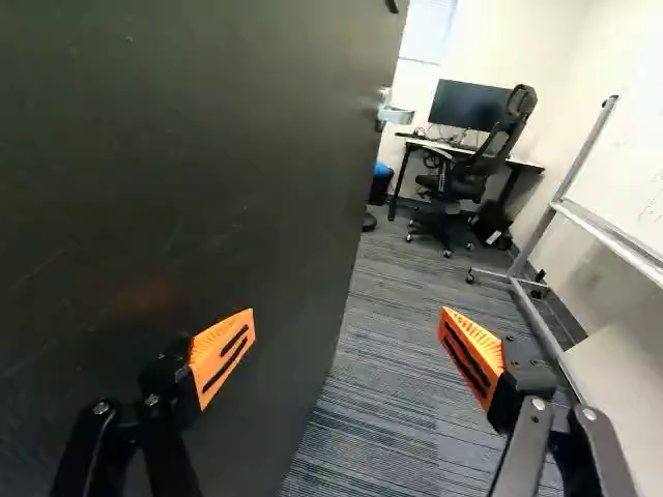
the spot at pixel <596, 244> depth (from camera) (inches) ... 56.3
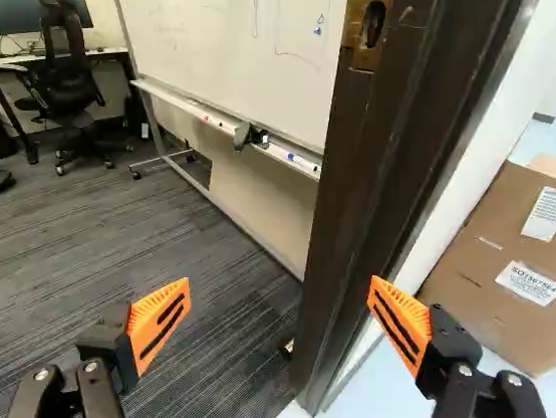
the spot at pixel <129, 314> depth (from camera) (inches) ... 5.0
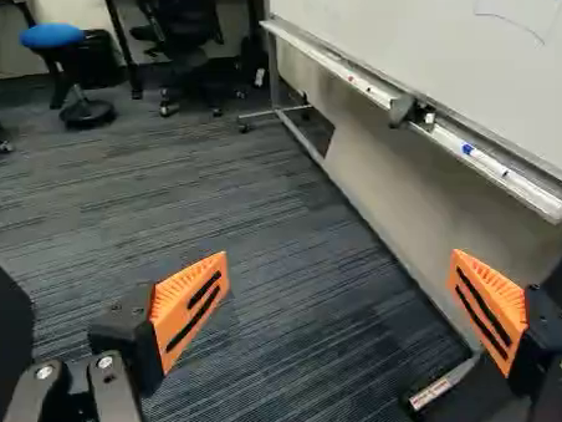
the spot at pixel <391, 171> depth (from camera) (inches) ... 45.8
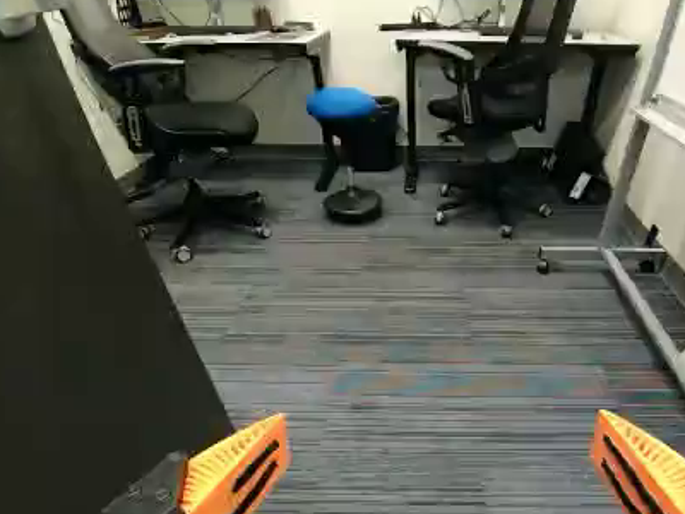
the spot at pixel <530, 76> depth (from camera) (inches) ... 69.8
